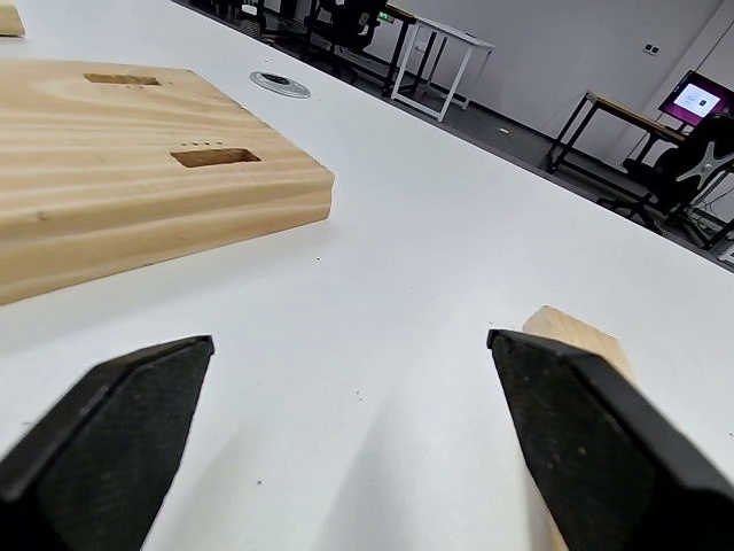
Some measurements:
depth reading for the surface at (x=358, y=532):
10.4 cm
the surface at (x=209, y=321) camera distance:
14.2 cm
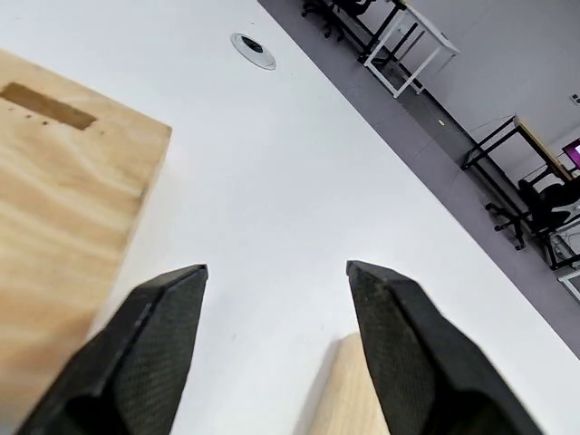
depth reading for the surface at (x=126, y=304):
6.5 cm
the surface at (x=280, y=272) camera distance:
17.2 cm
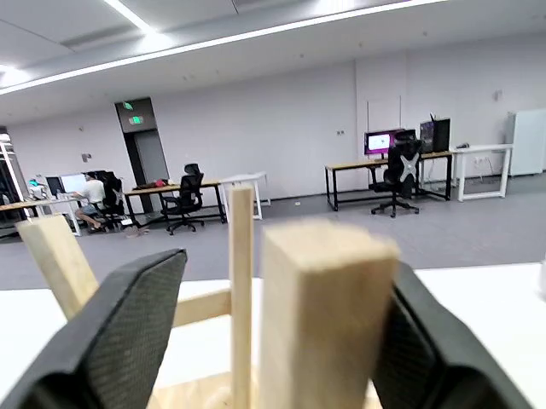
depth reading for the surface at (x=279, y=283):
7.4 cm
the surface at (x=91, y=372) camera distance:
5.4 cm
